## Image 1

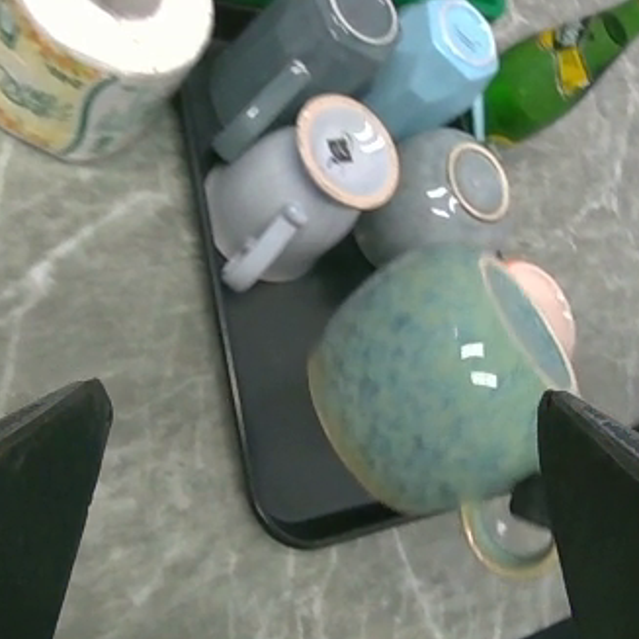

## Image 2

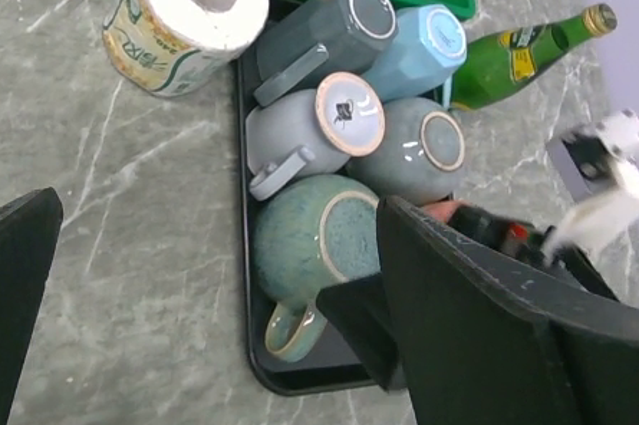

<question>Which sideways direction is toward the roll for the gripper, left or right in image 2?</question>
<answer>left</answer>
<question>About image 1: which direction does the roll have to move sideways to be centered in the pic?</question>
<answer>right</answer>
